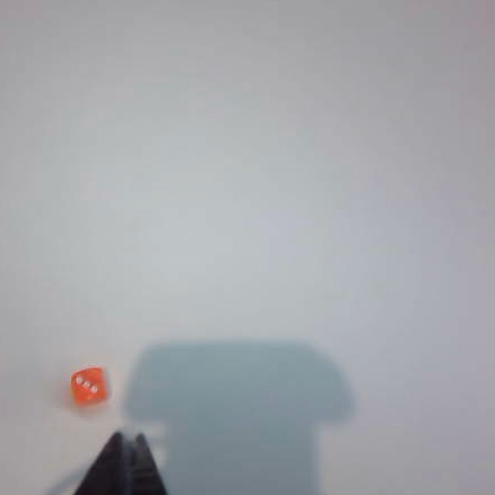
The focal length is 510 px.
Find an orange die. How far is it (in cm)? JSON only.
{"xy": [87, 387], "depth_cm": 19.5}
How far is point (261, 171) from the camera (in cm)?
24.7
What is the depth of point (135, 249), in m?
0.231
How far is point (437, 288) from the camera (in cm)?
22.1
